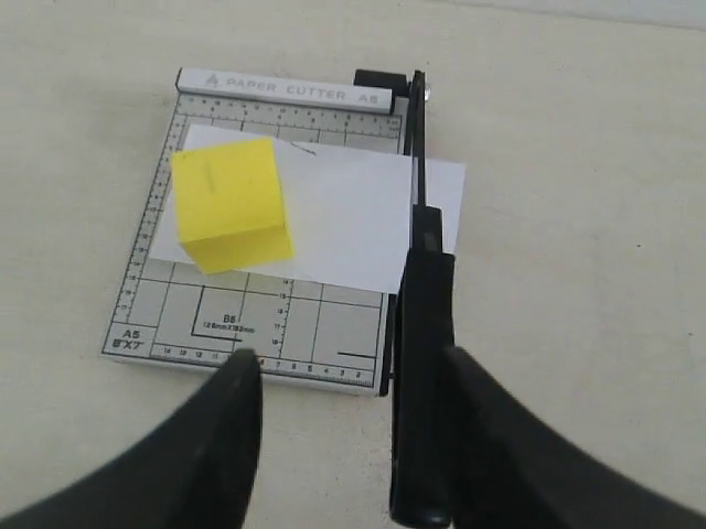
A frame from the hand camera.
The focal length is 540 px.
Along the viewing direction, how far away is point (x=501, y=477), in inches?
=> 3.0 in.
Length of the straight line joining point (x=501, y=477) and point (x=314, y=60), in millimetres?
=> 441 mm.
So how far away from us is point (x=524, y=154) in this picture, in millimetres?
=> 432 mm.
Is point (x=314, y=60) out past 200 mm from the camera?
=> Yes.
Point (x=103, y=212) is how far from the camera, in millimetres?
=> 420 mm.
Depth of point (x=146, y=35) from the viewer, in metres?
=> 0.485 m.
